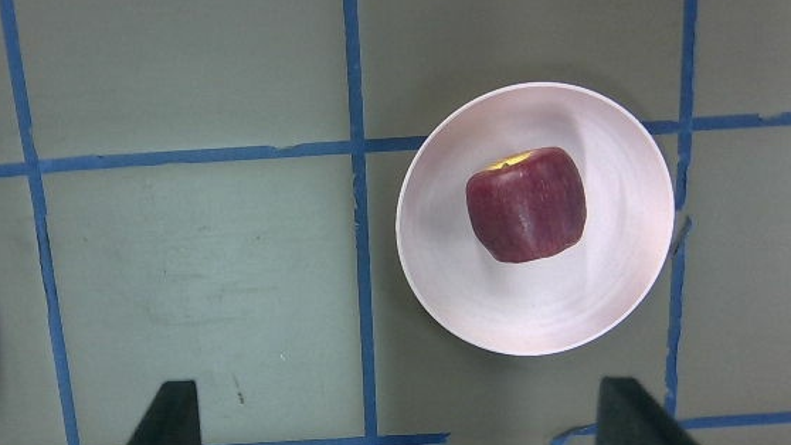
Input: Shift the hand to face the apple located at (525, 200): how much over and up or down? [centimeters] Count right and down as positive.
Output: [+9, -1]
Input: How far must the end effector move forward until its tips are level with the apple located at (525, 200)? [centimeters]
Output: 26
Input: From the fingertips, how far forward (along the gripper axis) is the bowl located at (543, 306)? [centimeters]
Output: 34
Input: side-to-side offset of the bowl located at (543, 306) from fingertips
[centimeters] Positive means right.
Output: +13
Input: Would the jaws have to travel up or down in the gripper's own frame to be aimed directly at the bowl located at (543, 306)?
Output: down
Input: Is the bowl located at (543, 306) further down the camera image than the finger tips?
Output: no
